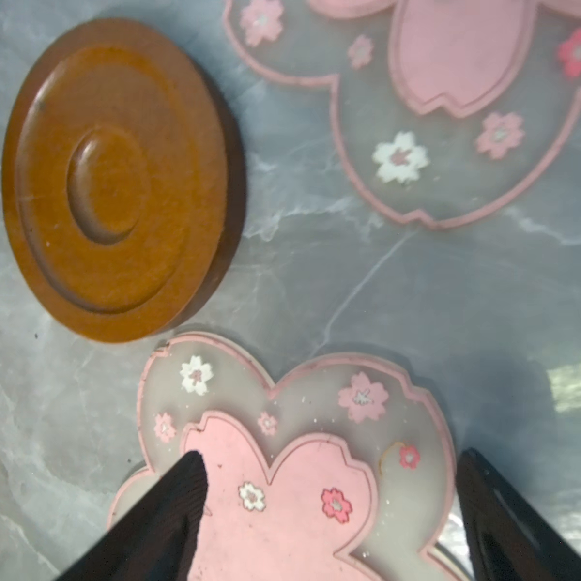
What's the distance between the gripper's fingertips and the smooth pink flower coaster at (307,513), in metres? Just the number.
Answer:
0.033
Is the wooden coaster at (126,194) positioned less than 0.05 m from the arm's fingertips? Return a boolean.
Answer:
false
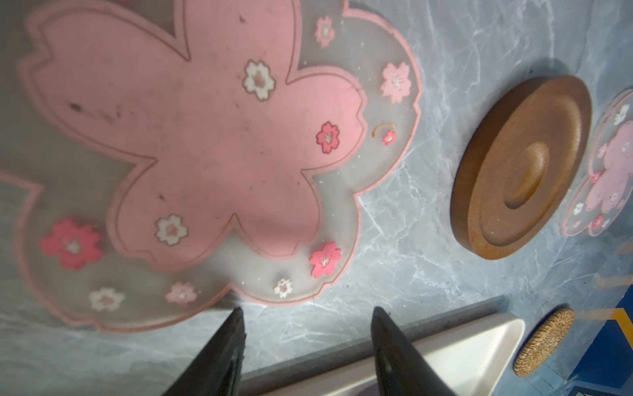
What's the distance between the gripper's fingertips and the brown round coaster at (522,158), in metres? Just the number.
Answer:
0.156
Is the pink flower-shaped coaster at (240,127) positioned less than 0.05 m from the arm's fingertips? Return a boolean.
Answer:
false
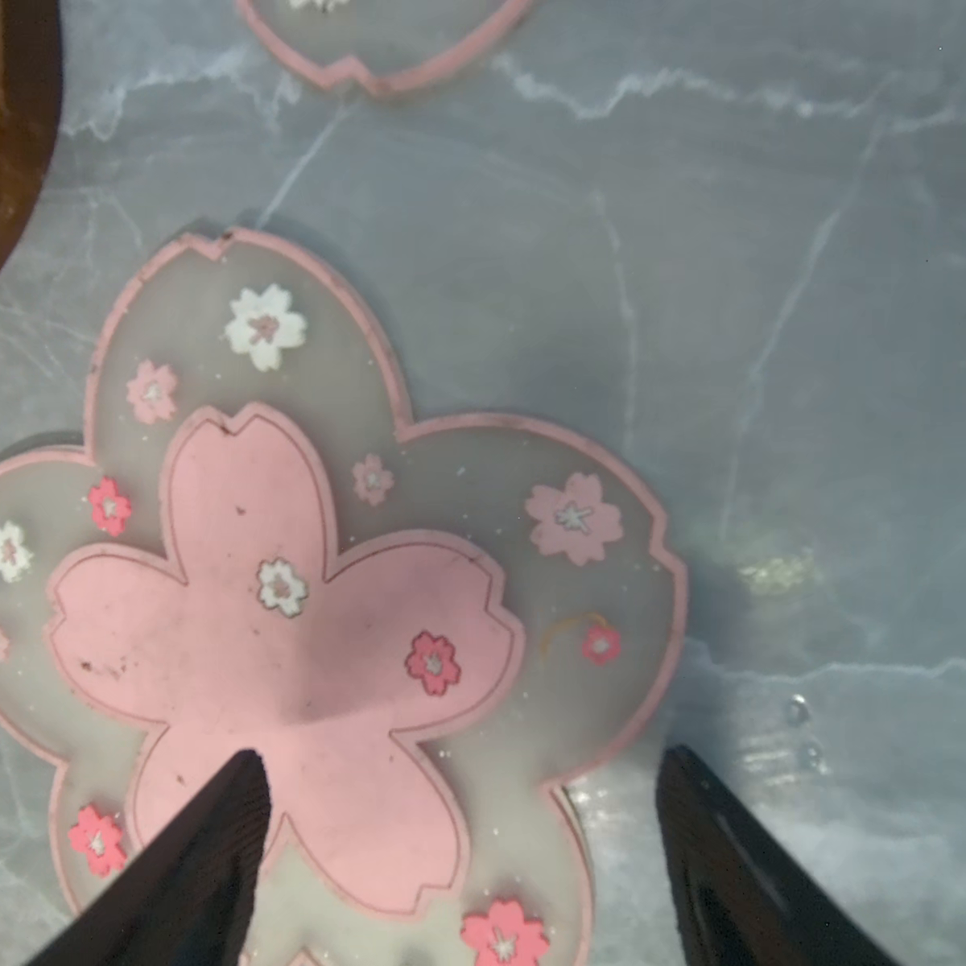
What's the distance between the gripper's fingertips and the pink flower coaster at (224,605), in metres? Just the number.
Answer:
0.055
